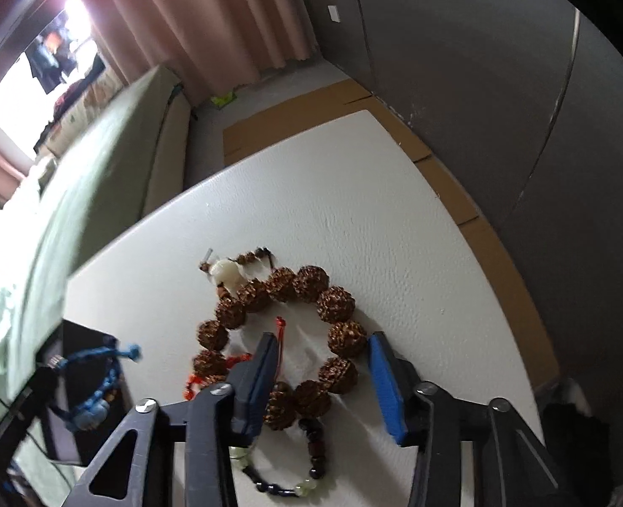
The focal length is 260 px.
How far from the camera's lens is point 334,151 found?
189 millimetres

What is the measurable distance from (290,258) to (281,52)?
149.0 cm

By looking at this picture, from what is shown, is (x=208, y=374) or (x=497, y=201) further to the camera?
(x=497, y=201)

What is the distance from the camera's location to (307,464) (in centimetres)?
10.3

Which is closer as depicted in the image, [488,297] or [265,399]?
[265,399]

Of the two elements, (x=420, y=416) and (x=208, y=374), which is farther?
(x=208, y=374)

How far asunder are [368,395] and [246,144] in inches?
41.69

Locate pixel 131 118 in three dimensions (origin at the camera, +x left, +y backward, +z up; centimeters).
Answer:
(55.6, -58.2, 42.9)

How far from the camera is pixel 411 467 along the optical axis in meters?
0.087

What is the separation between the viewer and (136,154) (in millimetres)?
569

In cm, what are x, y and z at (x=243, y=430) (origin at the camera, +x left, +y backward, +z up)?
(2.1, -6.2, -5.1)

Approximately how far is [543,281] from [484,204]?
0.831 feet

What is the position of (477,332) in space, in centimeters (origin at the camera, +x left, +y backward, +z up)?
(-8.3, -10.7, -3.8)

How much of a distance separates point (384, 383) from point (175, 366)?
14.1 centimetres

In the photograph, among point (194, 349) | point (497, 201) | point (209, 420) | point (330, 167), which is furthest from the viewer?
point (497, 201)

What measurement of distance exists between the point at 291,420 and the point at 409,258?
0.341ft

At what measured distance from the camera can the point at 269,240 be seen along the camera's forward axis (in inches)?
6.69

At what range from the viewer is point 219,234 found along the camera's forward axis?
0.612 ft

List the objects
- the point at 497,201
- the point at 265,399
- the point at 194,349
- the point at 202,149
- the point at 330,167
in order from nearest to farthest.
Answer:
the point at 265,399 → the point at 194,349 → the point at 330,167 → the point at 497,201 → the point at 202,149

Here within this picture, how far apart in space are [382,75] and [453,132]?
402 mm

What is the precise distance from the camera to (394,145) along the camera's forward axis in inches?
6.87

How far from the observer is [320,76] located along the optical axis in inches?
44.24

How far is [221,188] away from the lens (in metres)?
0.210
